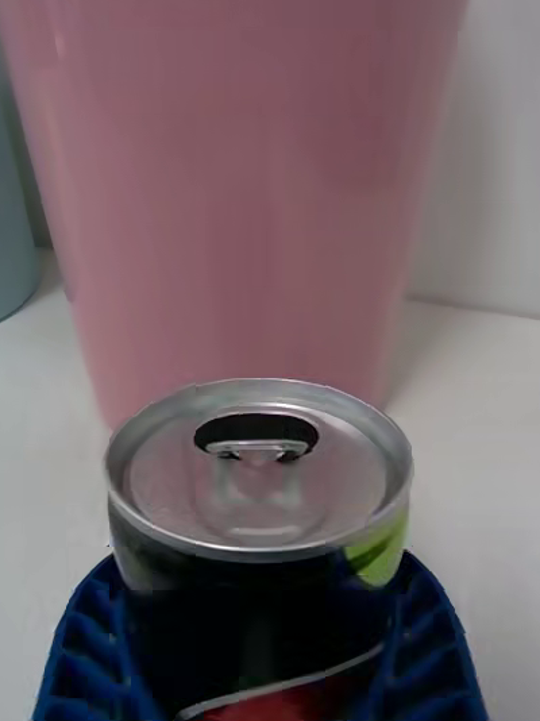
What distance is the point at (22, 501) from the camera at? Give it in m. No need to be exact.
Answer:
Around 0.21 m.
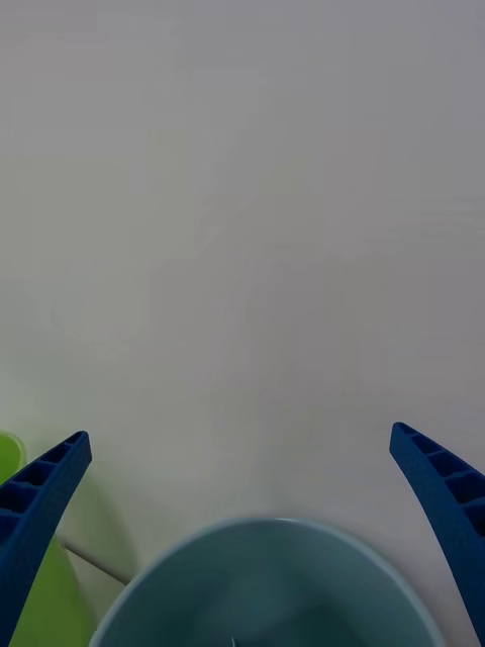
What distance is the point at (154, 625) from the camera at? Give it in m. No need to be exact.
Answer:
Around 0.22 m.
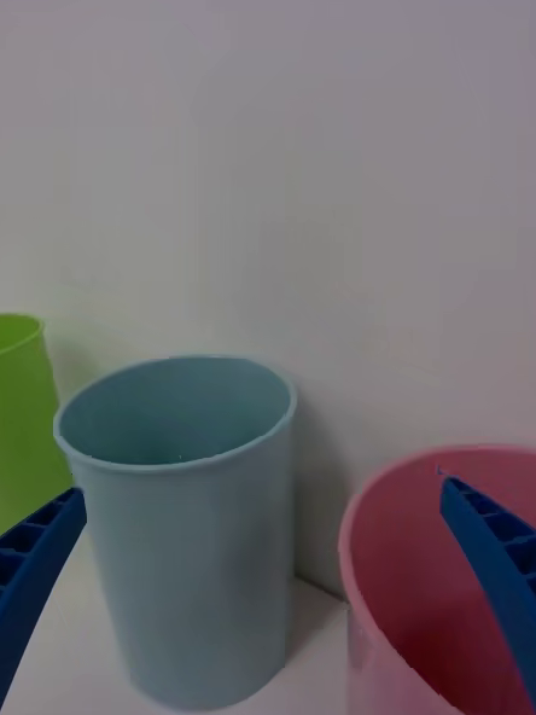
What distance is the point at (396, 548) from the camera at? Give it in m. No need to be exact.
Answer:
Around 0.26 m.
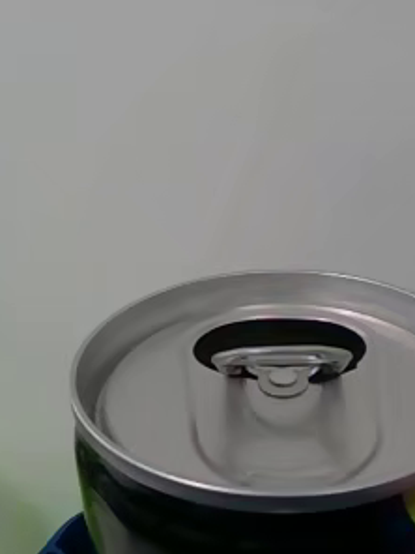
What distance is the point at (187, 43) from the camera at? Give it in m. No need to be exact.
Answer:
Around 0.23 m.
